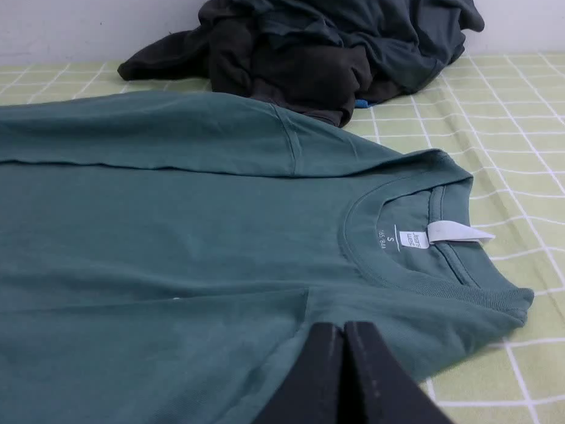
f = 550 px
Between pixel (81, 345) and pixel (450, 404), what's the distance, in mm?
193

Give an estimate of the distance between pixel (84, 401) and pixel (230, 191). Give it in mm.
193

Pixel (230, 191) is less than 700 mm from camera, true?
yes

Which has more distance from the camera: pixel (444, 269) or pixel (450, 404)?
pixel (444, 269)

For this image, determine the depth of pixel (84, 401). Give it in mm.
273

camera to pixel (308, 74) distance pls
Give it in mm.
547

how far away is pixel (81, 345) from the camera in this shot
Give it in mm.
301

